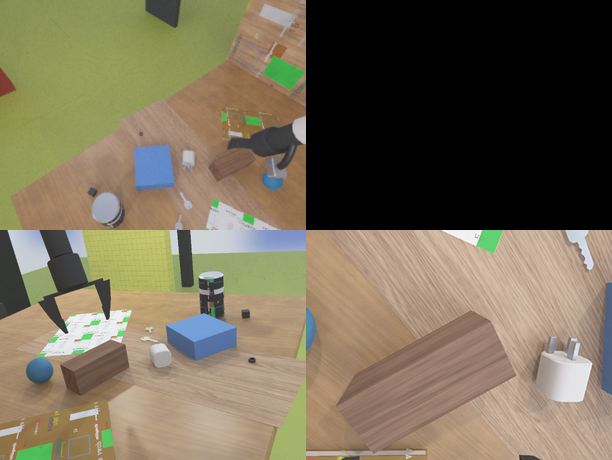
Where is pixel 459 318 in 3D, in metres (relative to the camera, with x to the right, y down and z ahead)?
(0.000, -0.025, 0.201)

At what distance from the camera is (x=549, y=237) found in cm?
20.3

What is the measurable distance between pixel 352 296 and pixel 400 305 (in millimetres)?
42

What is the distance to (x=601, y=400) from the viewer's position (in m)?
0.273

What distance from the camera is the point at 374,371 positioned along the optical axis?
7.21 inches

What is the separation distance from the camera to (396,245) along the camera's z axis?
17.8 cm

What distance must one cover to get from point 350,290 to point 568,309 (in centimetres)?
21.3

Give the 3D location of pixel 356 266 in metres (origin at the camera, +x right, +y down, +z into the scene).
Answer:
(-0.089, -0.067, 0.176)

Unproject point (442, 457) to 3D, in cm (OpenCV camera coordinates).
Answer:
(-2.0, 12.9, 25.3)

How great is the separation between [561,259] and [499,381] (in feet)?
0.443

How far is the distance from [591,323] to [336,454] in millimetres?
301

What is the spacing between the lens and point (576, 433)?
0.924ft

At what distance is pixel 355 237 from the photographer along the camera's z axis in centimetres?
16.9

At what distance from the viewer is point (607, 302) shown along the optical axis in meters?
0.233

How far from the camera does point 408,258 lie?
183mm

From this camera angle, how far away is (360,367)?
20.3 cm
